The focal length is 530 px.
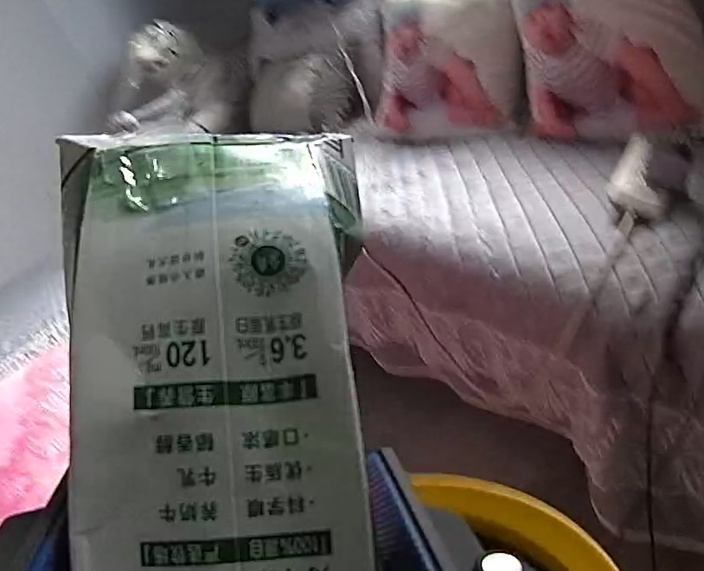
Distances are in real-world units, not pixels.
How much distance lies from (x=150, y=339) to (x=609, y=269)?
21.37 inches

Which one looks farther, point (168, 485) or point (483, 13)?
point (483, 13)

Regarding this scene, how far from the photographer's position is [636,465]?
50.5 cm

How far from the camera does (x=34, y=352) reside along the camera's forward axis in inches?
39.37

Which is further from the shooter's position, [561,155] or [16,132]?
[16,132]

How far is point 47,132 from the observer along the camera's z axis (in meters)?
1.771

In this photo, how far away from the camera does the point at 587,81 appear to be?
0.798m

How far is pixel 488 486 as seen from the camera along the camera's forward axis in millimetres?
266

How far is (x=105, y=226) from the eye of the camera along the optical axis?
10.3cm

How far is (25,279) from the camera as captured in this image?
1687mm

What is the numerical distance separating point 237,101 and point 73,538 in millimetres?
2036

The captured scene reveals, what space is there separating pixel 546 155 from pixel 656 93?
0.230 meters

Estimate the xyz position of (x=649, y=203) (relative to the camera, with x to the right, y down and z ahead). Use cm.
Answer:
(36.2, -10.3, 56.4)

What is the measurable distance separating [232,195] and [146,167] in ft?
0.072

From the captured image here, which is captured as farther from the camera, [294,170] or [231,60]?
[231,60]

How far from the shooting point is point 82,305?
0.093 meters

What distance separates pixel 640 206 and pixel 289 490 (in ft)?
2.033

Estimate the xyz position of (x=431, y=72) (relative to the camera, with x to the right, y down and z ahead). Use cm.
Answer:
(18.5, -45.2, 106.9)

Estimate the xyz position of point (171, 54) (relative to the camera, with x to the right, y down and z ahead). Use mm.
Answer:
(-612, -856, 1730)

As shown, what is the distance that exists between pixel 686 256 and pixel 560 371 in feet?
0.653

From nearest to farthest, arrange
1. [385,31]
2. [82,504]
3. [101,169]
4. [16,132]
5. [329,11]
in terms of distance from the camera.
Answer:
[82,504], [101,169], [385,31], [329,11], [16,132]

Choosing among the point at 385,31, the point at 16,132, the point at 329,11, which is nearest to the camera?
the point at 385,31

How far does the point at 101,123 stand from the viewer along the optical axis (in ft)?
6.195
